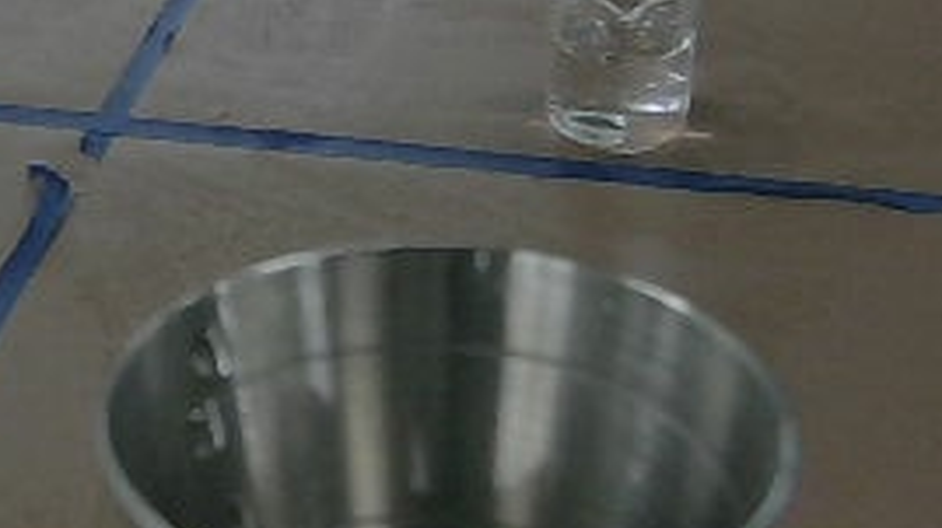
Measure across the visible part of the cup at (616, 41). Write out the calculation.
Actual span ≈ 4.5 cm
Edges: (551, 41), (695, 41)
Span in pixels = 695 - 551 = 144 px
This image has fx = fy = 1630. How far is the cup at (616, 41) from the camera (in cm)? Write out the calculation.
Distance from the camera = focal length · actual span / span in pixels = 1630 · 4.5 / 144 = 50.9 cm
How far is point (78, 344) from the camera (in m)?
0.46
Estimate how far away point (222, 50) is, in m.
0.58
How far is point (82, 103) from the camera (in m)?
0.56
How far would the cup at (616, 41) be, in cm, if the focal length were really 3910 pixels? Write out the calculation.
Distance from the camera = focal length · actual span / span in pixels = 3910 · 4.5 / 144 = 122.2 cm
